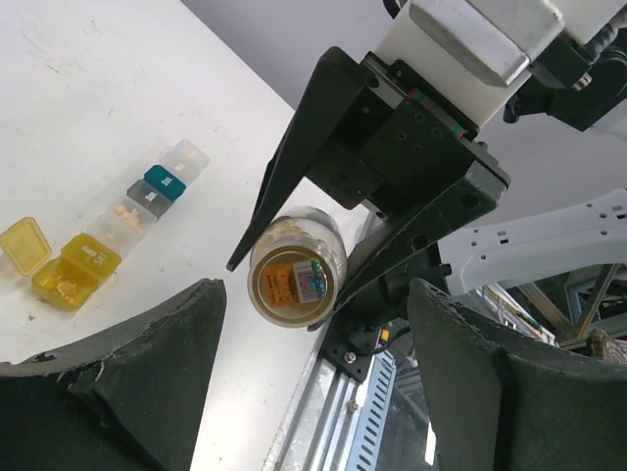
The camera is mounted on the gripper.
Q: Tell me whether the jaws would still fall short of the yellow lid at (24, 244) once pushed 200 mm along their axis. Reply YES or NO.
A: NO
